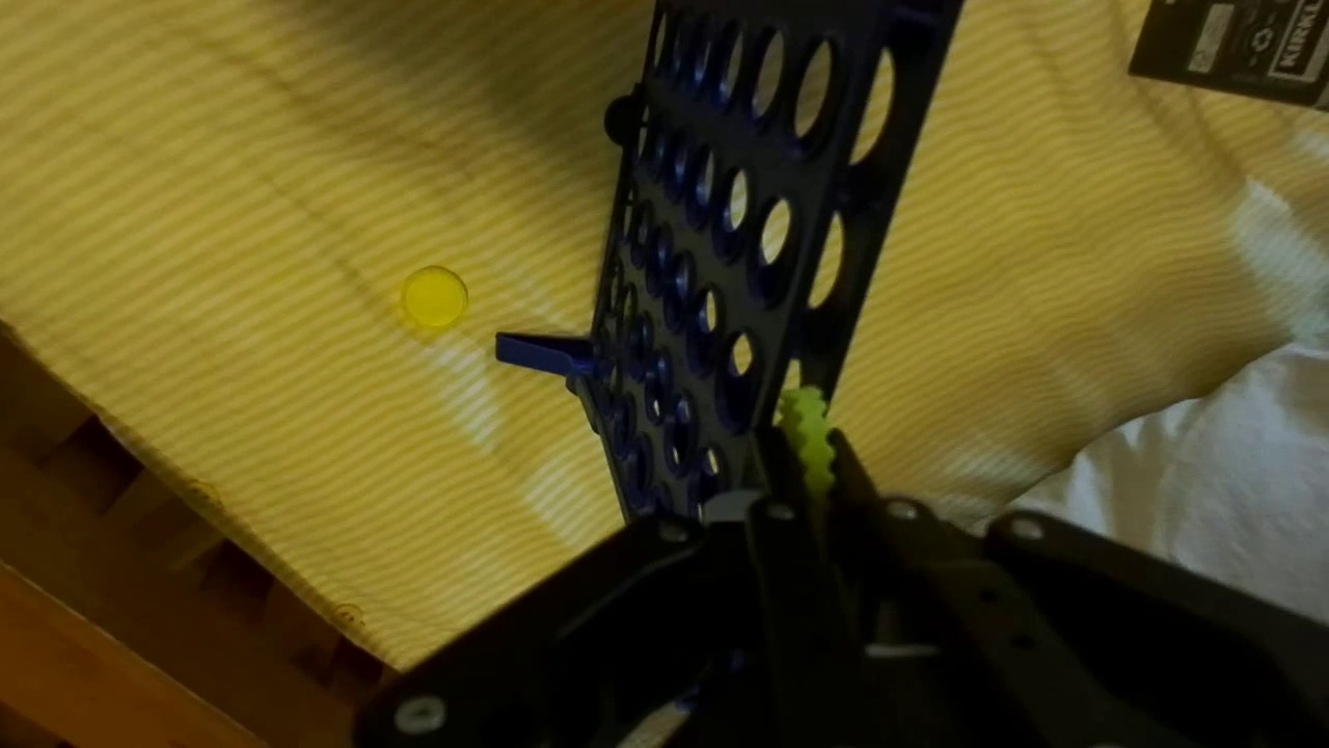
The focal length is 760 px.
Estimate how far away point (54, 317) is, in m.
0.364
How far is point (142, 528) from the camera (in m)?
0.396
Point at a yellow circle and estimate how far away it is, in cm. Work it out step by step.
Location: (436, 289)
Edge pixels: (404, 283), (463, 312)
Span in pixels = √((463 - 404)² + (312 - 283)²) = 66 px
Actual span ≈ 3.2 cm
Distance from the camera = focal length · actual span / span in pixels = 760 · 3.2 / 66 = 36.8 cm
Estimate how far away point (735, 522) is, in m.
0.134
